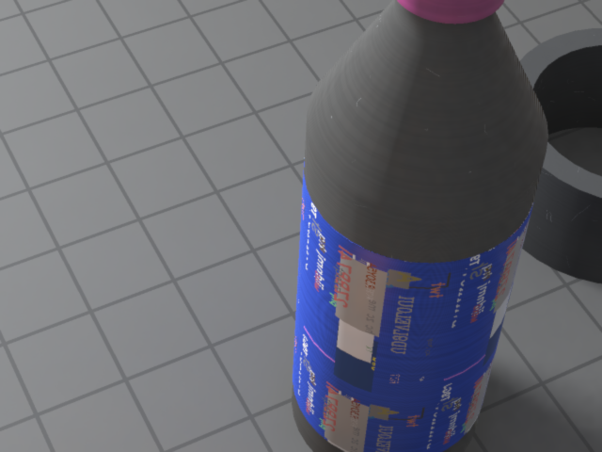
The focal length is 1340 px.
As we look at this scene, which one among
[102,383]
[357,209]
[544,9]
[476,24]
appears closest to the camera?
[476,24]

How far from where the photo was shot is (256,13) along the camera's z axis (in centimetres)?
62.3

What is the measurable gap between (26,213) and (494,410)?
201 millimetres

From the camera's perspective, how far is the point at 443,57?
13.38 inches

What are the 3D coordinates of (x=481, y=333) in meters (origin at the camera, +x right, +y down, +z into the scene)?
(0.055, 0.033, 0.412)

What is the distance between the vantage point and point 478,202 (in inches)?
14.08

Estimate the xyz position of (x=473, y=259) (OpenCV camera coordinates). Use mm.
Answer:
(48, 9, 375)

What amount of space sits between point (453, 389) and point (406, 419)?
0.062ft

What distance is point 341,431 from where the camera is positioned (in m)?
0.450

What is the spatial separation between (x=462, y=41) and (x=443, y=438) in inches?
6.44

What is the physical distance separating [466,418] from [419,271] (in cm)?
9.6

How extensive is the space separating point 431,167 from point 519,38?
0.284 m

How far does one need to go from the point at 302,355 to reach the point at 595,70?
197 mm

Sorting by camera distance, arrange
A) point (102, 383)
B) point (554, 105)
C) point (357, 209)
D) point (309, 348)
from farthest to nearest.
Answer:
point (554, 105) → point (102, 383) → point (309, 348) → point (357, 209)

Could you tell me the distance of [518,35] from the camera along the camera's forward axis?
2.032 ft

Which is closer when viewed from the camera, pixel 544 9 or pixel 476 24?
pixel 476 24

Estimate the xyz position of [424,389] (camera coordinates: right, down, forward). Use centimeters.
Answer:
(3.9, 5.1, 42.2)

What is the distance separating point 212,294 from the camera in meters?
0.518

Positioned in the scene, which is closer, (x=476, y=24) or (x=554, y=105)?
(x=476, y=24)

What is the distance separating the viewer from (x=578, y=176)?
49.9 centimetres

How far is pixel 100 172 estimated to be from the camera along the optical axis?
55.6 cm

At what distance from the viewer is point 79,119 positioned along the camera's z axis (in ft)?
1.888

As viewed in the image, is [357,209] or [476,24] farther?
[357,209]
